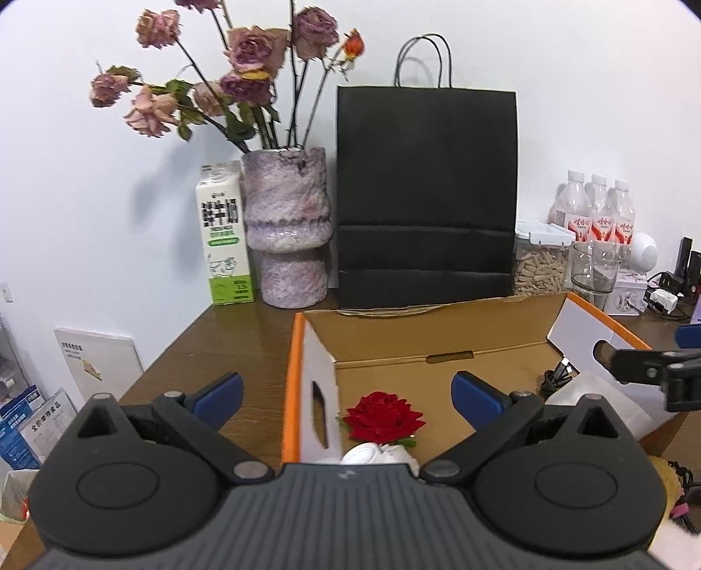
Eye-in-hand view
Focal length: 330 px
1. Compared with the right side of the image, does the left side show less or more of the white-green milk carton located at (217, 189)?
more
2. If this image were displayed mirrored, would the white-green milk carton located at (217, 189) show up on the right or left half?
right
